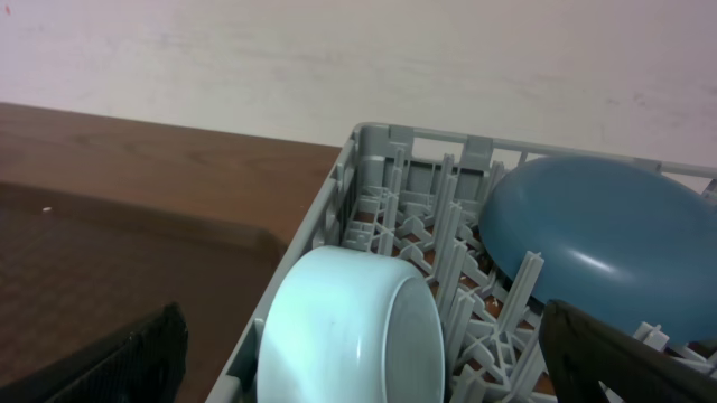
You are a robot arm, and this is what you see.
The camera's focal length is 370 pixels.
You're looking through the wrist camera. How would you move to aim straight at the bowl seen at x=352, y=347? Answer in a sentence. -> The end effector points straight at the bowl seen at x=352, y=347 after shifting 0.1 centimetres to the left and 4.2 centimetres down.
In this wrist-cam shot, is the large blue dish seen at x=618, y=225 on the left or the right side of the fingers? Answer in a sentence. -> To grasp the large blue dish, the jaws have to slide right.
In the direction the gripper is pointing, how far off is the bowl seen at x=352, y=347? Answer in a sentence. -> The approach-axis offset between the TCP and the bowl seen at x=352, y=347 is 3.4 centimetres.
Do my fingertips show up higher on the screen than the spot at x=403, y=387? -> Yes.
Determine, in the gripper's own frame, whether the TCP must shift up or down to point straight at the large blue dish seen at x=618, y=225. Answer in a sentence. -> To aim directly at the large blue dish seen at x=618, y=225, the end effector must shift, in its own frame, down.
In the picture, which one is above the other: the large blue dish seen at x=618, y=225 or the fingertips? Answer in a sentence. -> The large blue dish seen at x=618, y=225 appears above the fingertips in the picture.
